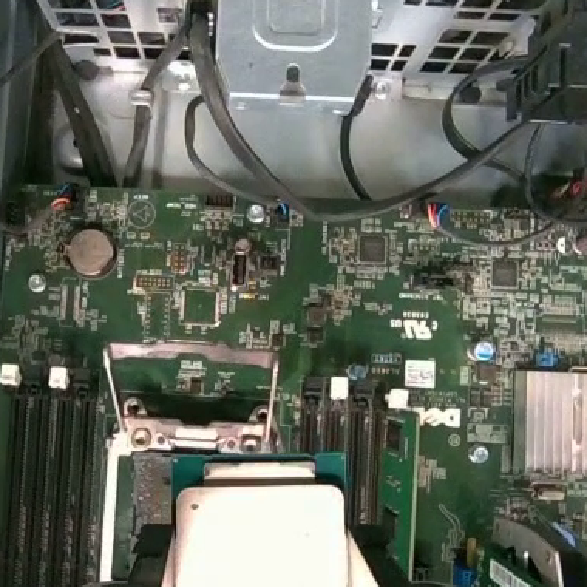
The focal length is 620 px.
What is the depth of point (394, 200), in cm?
26.3
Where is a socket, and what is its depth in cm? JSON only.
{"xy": [144, 491], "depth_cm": 25.9}
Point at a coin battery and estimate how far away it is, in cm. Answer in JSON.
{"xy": [91, 252], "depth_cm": 26.4}
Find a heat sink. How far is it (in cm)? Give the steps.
Location: (570, 422)
Endpoints: (572, 373), (572, 473)
Size in pixels = 473 - 373 = 100 px
True size ≈ 4.2 cm
Distance from the camera = focal length * true size / size in pixels = 620 * 4.2 / 100 = 26.0 cm
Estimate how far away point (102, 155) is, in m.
0.283
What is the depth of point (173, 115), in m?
0.291
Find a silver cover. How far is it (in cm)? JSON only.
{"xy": [261, 573], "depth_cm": 15.3}
